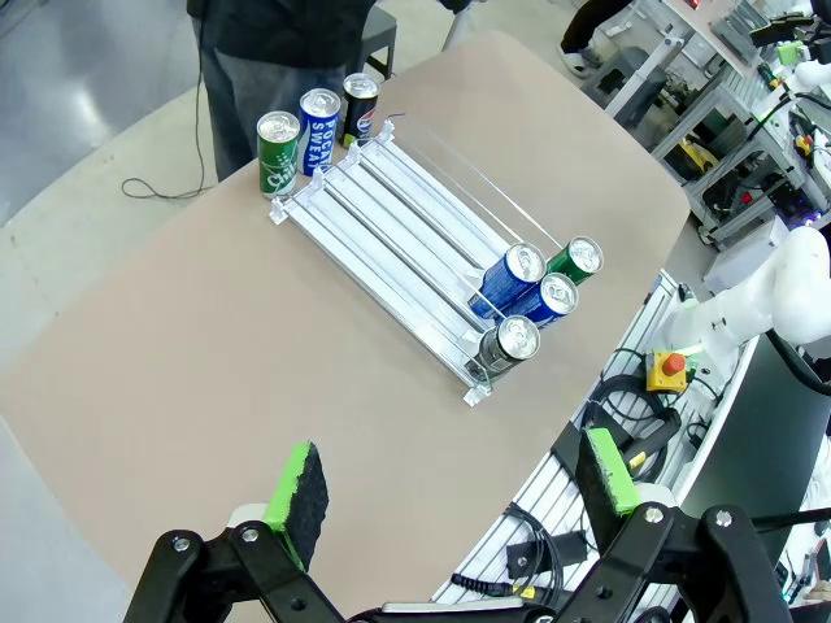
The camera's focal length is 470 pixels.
Operator: From the camera's view, which side of the green can at (278, 129) should you push, right or left, to slide it away from the Pepsi can at (521, 266)?
Robot: right
Operator: For a vector drawn from the green can at (278, 129) to the Pepsi can at (521, 266) in image coordinates, does its horizontal component point right or left?
Robot: right
